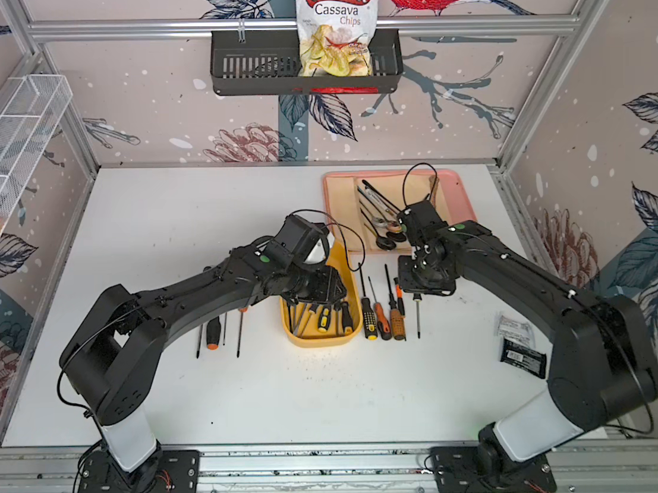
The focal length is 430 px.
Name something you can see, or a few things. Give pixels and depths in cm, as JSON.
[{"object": "slim orange black screwdriver", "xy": [381, 322], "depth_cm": 91.2}, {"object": "black orange-tipped screwdriver", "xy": [214, 329], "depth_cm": 89.5}]
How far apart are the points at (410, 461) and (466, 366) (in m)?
0.210
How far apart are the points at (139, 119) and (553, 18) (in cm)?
100.9
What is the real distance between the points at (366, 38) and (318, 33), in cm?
9.9
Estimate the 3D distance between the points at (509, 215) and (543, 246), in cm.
11.1
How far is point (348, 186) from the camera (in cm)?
117.2
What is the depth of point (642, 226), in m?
0.808
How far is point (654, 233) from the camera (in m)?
0.788
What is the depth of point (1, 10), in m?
0.889
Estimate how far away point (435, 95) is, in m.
1.149
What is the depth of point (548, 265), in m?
1.074
